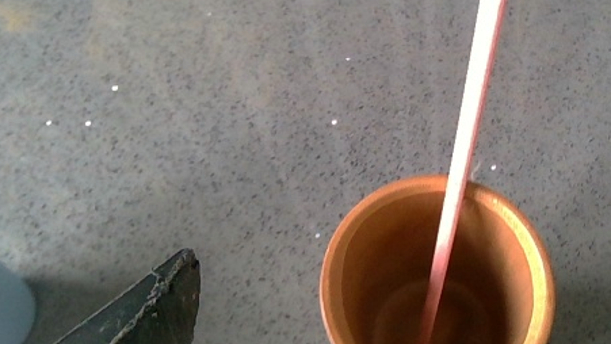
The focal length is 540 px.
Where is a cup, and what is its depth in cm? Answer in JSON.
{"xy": [382, 248], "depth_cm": 23.9}
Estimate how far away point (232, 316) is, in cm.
31.4
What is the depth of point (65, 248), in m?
0.343
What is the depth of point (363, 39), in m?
0.409
